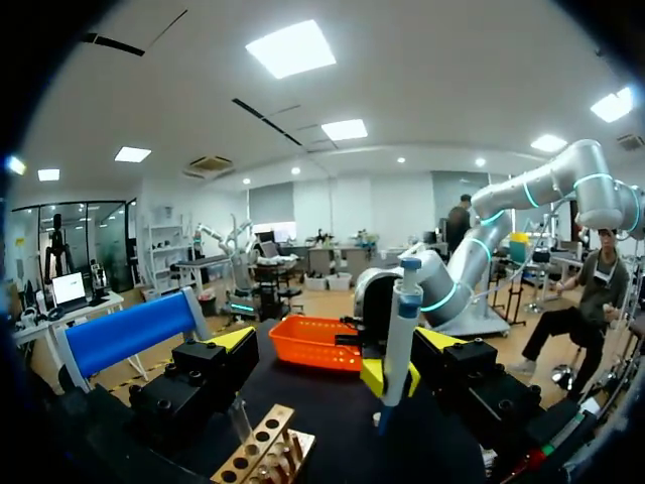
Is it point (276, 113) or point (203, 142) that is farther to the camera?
point (203, 142)

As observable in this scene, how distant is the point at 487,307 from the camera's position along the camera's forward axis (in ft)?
6.36

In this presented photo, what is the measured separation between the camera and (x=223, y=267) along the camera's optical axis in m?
4.66

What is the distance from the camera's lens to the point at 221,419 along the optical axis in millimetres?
292

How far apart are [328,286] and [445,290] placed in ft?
11.83

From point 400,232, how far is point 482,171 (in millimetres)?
2866

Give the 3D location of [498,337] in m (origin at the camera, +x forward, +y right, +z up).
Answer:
(1.607, 1.726, -0.884)

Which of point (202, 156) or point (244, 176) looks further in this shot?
point (244, 176)

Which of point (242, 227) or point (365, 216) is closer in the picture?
point (242, 227)

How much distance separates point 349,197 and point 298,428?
5.27 m

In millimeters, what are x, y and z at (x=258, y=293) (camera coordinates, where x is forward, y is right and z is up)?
(2709, -991, -553)

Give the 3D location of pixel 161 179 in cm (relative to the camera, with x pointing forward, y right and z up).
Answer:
(339.6, -377.0, 160.1)

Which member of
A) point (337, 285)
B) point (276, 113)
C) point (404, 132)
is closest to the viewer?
point (276, 113)

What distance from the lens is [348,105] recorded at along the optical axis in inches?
84.87

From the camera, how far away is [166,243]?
3.61 meters

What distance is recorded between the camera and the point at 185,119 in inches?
69.50

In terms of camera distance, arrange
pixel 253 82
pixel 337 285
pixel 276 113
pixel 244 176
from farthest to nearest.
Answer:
pixel 244 176 > pixel 337 285 > pixel 276 113 > pixel 253 82

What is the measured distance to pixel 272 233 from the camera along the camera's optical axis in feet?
19.26

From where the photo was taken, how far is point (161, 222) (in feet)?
11.35

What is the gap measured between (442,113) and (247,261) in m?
3.48

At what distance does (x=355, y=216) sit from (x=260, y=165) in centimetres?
257.8

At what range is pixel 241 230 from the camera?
333.3cm

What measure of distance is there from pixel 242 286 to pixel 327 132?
257.7cm
